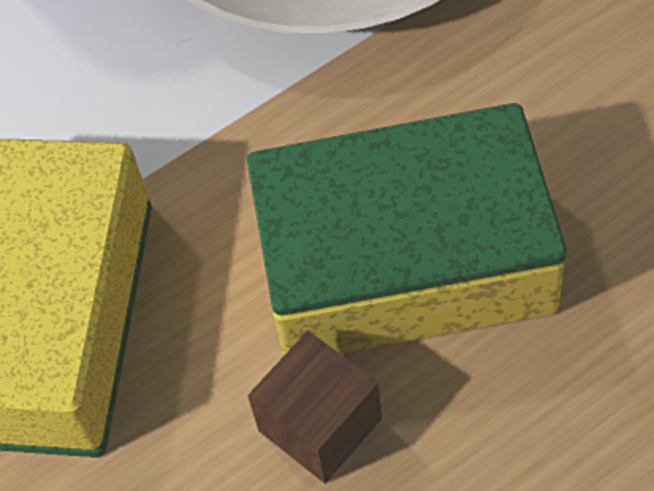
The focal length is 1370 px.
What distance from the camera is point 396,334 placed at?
433mm

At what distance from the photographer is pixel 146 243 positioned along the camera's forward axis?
466 mm

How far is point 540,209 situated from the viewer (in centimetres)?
41.5

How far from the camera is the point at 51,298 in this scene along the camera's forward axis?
413 millimetres

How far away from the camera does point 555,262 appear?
0.410 meters

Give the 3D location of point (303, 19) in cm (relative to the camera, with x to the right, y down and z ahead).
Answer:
(-0.8, -8.0, 48.7)

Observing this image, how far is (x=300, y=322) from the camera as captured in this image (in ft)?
1.361

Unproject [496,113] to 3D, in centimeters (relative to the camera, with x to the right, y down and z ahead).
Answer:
(5.3, -4.2, 43.4)

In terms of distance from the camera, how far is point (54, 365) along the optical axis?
402 millimetres

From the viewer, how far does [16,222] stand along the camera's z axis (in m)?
0.428

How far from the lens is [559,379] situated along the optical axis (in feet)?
1.410
